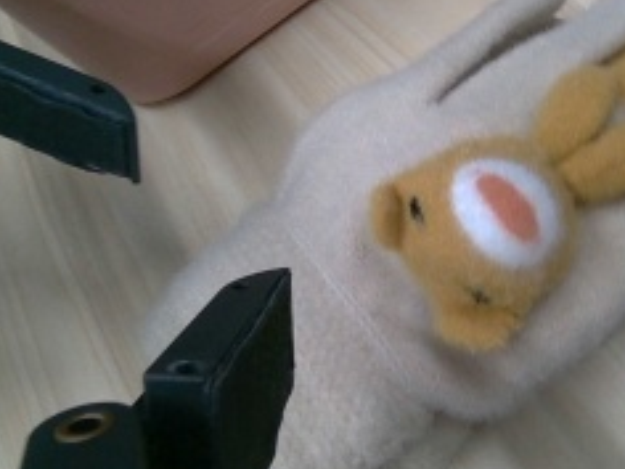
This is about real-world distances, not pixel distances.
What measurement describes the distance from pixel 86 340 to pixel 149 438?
0.515 ft

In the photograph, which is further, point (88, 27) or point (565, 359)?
point (88, 27)

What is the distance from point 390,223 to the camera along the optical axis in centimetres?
12.1

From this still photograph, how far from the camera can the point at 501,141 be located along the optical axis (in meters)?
0.125

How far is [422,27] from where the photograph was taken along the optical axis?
0.209 m

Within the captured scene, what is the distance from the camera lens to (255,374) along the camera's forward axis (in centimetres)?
7.9

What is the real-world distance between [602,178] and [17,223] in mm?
222

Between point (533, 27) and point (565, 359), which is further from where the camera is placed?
point (533, 27)

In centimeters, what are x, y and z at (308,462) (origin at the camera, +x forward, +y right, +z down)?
(13.2, -0.1, 5.3)

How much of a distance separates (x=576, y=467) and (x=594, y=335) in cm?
3.4

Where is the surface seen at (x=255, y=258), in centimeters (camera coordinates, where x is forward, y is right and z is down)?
(15.0, -1.4, 0.6)

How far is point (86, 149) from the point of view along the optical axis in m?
0.151

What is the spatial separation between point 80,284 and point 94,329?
0.067 feet

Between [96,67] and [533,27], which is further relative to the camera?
[96,67]

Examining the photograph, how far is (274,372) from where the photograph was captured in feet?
0.285

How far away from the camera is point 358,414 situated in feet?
0.427

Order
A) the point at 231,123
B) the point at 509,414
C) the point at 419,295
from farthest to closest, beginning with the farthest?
the point at 231,123
the point at 509,414
the point at 419,295

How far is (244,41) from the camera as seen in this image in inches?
9.03

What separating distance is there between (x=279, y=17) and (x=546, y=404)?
171 mm

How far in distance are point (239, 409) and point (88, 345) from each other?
0.154 m

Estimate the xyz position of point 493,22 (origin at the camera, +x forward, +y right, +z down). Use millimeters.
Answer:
(154, 50, -58)

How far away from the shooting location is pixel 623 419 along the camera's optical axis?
0.132 metres

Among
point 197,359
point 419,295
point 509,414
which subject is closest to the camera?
point 197,359
